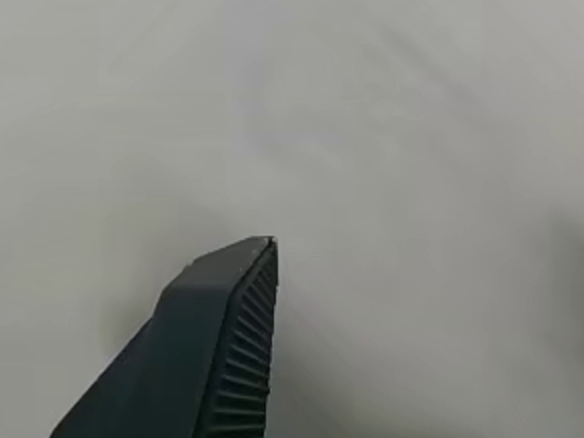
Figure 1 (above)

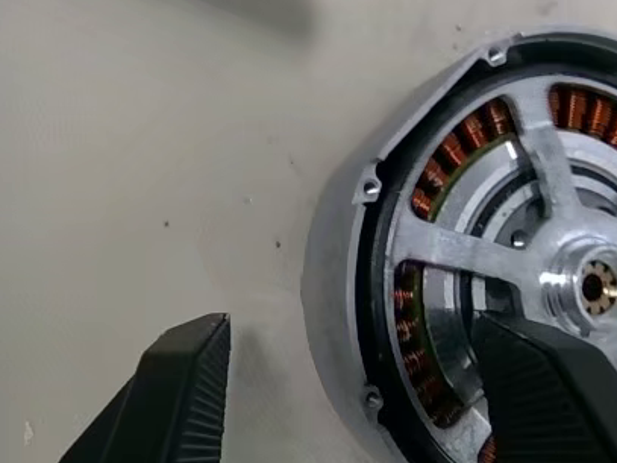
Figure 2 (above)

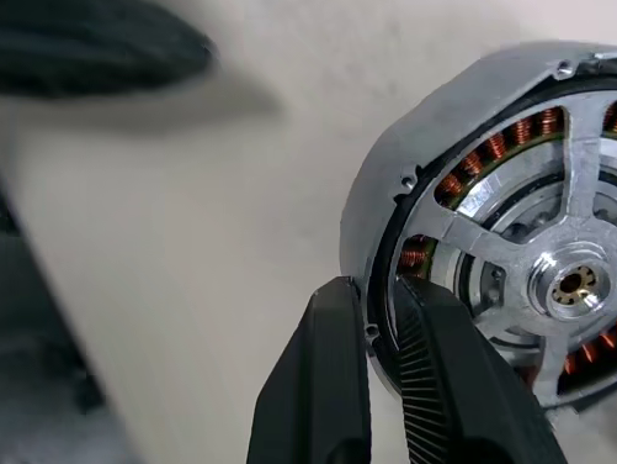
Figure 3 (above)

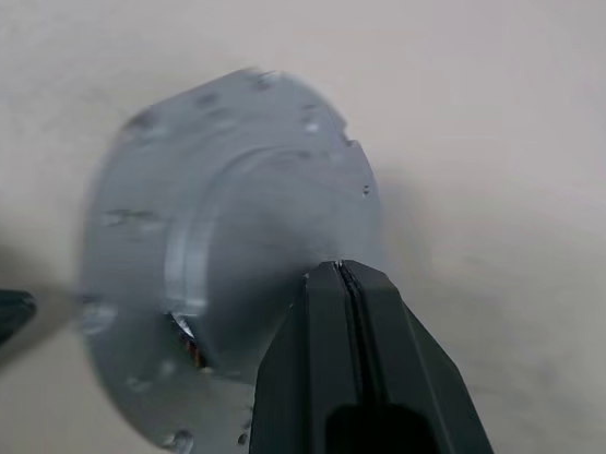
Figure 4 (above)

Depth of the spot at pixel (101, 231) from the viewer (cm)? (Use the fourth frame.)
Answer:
7.9 centimetres
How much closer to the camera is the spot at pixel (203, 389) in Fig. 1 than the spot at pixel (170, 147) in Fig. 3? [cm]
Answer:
9.9 centimetres
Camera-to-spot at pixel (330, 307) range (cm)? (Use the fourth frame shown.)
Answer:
7.1 centimetres
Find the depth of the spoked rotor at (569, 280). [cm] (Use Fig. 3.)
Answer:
9.2 centimetres
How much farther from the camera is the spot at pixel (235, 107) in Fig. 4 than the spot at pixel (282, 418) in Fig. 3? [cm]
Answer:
3.1 centimetres
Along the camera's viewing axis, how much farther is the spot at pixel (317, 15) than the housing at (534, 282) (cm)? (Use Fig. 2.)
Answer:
2.7 centimetres
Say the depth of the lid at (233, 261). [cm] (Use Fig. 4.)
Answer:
8.8 centimetres
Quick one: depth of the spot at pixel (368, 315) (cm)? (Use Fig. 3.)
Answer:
9.2 centimetres
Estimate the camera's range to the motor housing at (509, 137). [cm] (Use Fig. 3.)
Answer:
8.7 centimetres
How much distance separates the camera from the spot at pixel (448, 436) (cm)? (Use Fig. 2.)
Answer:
10.9 centimetres
